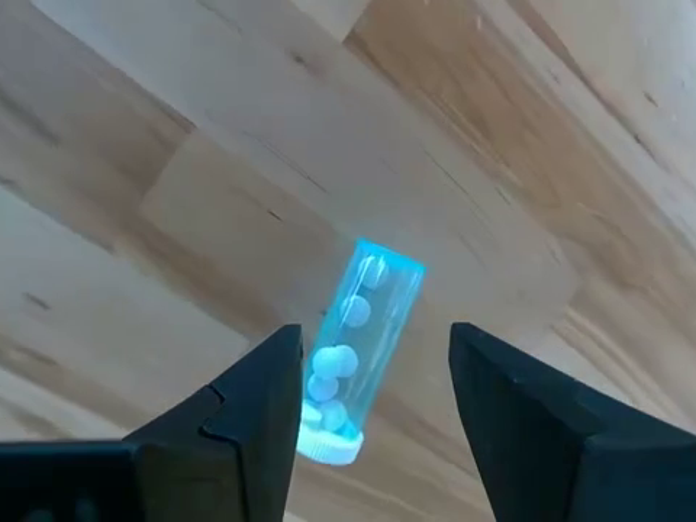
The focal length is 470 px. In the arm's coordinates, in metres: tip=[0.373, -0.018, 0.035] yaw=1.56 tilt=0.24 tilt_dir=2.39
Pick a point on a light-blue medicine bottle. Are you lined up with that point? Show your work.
Light-blue medicine bottle: pixel (360, 348)
Where the gripper would land: (355, 300)
Gap right in the picture ~ 0.001 m
Gap up in the picture ~ -0.015 m
Picture right, in the arm's axes = (cos(yaw), sin(yaw)) = (cos(1.56), sin(1.56)) = (0.011, 1.000)
Picture up, in the arm's axes = (-sin(yaw), cos(yaw)) = (-1.000, 0.011)
Move = gap right * picture right + gap up * picture up = 0.001 * (0.011, 1.000) + (-0.015) * (-1.000, 0.011) = (0.015, 0.001) m
Target = tip + move = (0.373, -0.018) + (0.015, 0.001) = (0.388, -0.017) m
Length of the move = sqrt(0.015**2 + 0.001**2) = 0.015 m
Lined up (within 0.02 m)? 0.015 < 0.02, so yes
